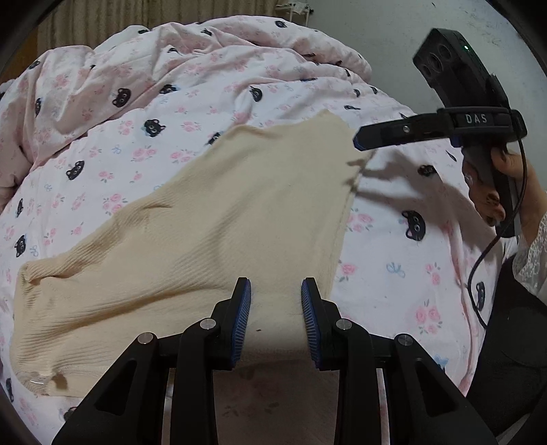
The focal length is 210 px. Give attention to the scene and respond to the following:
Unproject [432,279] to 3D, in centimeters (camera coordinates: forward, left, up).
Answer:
(13.5, -13.2, -4.0)

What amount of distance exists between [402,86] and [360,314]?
57.37 inches

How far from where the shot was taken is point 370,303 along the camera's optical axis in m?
0.118

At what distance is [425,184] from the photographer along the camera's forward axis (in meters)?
0.215

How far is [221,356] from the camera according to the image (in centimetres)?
6.6

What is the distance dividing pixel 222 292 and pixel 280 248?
0.046m

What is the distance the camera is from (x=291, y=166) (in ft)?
0.629

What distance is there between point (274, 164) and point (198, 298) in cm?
13.4

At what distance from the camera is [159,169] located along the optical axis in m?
0.187

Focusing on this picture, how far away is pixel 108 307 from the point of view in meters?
0.090

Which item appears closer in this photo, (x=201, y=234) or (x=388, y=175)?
(x=201, y=234)

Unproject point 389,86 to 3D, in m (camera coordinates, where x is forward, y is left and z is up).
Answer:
(0.983, -0.758, 0.951)

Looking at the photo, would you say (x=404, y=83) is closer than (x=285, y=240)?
No

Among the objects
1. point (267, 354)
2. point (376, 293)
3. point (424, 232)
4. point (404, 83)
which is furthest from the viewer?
point (404, 83)

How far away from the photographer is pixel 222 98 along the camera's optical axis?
252 mm

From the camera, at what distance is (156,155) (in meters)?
0.202

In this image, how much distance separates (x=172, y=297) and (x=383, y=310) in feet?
0.427

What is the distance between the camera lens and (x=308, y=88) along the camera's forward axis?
297 millimetres

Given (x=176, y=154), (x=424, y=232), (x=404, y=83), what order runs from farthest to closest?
(x=404, y=83)
(x=176, y=154)
(x=424, y=232)

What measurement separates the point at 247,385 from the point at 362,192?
184mm

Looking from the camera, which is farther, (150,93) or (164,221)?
(150,93)

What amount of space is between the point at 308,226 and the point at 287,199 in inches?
1.15

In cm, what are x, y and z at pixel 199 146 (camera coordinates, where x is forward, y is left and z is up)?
(20.9, 8.3, 9.4)
